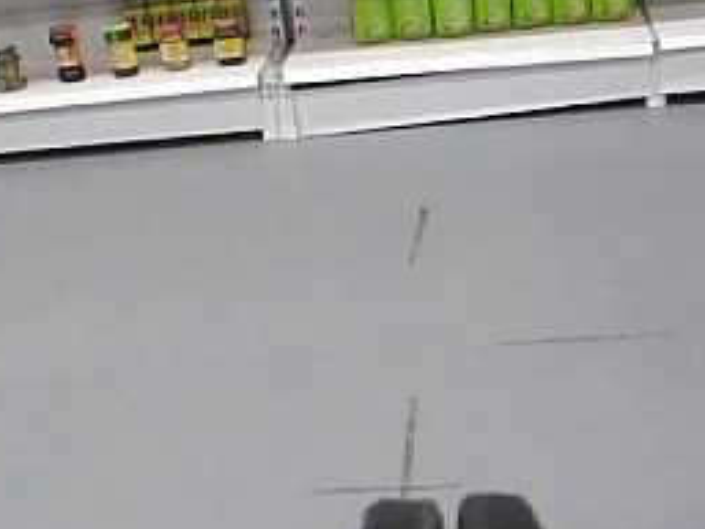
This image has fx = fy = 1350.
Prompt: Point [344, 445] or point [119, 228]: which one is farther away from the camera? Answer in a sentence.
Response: In this photo, of point [344, 445] and point [119, 228], the more distant one is point [119, 228].

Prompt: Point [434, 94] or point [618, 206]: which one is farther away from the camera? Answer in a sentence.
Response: In this photo, of point [434, 94] and point [618, 206], the more distant one is point [434, 94].

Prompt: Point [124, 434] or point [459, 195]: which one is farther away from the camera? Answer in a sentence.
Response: In this photo, of point [124, 434] and point [459, 195], the more distant one is point [459, 195].

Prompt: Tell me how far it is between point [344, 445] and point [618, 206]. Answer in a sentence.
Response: The distance separating point [344, 445] and point [618, 206] is roughly 3.5 ft.

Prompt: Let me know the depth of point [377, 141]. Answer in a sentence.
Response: Judging by eye, point [377, 141] is 10.4 ft from the camera.

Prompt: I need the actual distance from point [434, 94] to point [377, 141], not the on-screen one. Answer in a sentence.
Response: The distance of point [434, 94] from point [377, 141] is about 0.8 ft.

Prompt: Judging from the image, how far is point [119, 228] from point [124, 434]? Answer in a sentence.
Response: The 3D distance between point [119, 228] and point [124, 434] comes to 2.9 ft.

